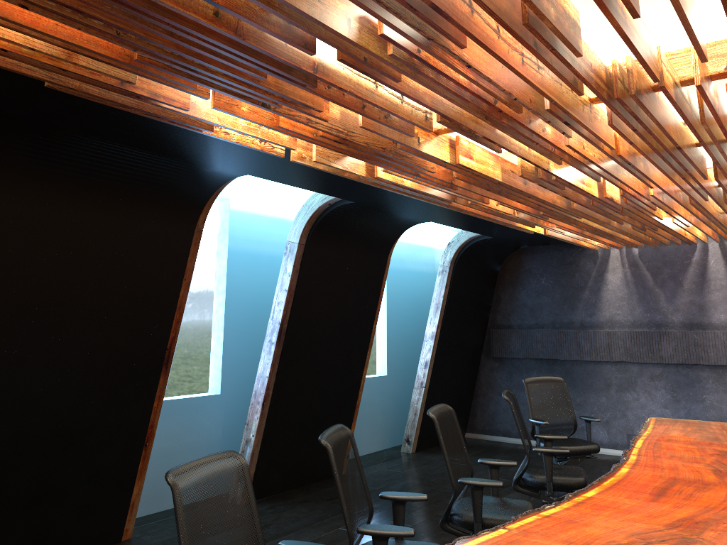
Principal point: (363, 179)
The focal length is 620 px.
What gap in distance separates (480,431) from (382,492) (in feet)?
22.7

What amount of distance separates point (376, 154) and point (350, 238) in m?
3.15

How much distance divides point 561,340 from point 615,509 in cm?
640

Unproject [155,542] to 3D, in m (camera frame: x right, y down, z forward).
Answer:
(-1.77, 3.09, 5.30)

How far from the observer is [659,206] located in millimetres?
5941

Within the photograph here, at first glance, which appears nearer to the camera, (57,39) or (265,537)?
(57,39)

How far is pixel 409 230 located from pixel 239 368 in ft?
14.0

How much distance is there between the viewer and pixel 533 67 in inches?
115

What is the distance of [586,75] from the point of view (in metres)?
2.86

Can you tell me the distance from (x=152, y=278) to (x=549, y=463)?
3641 mm

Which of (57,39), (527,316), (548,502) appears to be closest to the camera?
(57,39)

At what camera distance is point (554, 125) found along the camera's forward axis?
350 centimetres

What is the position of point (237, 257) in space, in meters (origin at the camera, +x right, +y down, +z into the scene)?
(-1.50, 0.93, 7.43)

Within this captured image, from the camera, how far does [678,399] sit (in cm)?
856

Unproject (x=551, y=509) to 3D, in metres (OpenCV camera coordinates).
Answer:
(1.04, 1.84, 3.46)

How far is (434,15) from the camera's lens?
2.31 m

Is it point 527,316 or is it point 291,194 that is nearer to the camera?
point 291,194

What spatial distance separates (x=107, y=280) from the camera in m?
4.89

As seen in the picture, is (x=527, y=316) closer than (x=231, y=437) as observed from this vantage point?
No

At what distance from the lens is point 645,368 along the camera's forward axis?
887 cm

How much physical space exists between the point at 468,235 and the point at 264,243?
305cm

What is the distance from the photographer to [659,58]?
2967mm

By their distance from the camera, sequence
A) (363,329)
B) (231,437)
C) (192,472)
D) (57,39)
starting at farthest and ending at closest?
1. (363,329)
2. (231,437)
3. (192,472)
4. (57,39)
